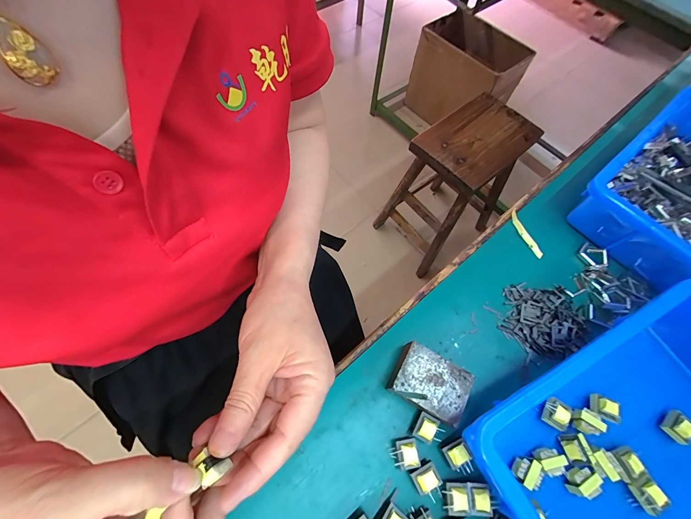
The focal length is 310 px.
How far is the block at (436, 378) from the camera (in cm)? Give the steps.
Edges: (396, 363), (466, 404)
Real span: about 6.6 cm
Apparent span = sqrt((466 - 396)^2 + (404 - 363)^2) = 81 px
Distance = focal length * real span / apparent span = 310 * 6.6 / 81 = 25.3 cm
